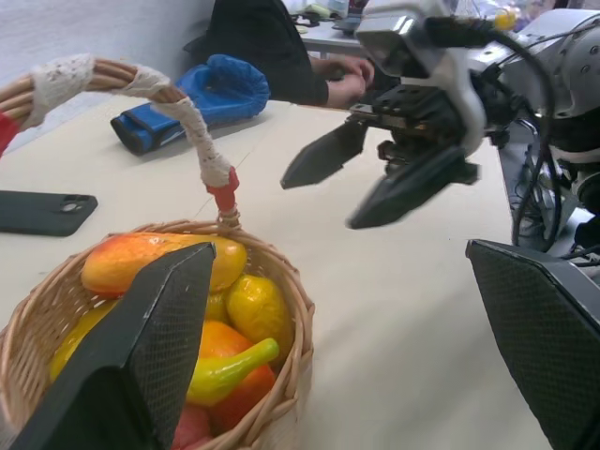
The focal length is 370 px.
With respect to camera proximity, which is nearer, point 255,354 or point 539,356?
point 539,356

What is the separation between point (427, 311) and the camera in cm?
35.0

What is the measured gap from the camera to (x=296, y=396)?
195mm

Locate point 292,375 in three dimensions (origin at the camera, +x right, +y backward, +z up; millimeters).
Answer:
(-4, -202, -82)

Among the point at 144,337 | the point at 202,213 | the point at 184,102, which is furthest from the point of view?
the point at 202,213

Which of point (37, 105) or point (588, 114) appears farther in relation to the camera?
point (588, 114)

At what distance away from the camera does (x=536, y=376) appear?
2.87 inches

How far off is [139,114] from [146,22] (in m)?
0.351

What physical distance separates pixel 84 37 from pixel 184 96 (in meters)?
0.657

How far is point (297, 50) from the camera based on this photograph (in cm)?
96.6

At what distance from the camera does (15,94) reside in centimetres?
12.7

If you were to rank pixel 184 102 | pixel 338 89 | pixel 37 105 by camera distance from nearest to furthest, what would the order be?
pixel 37 105, pixel 184 102, pixel 338 89

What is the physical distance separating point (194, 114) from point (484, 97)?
18.4cm

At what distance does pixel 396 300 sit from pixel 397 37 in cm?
24.7

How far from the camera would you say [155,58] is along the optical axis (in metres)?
0.857

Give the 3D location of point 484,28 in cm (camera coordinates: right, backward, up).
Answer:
(9.0, -17.8, 9.6)

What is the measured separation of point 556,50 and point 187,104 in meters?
0.243

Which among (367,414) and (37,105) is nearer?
(37,105)

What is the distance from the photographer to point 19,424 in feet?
0.626

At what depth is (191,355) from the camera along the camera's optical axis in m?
0.079

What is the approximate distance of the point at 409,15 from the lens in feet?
0.604

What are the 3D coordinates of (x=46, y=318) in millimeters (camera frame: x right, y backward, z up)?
(-172, -250, -63)

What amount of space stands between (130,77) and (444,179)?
6.59 inches
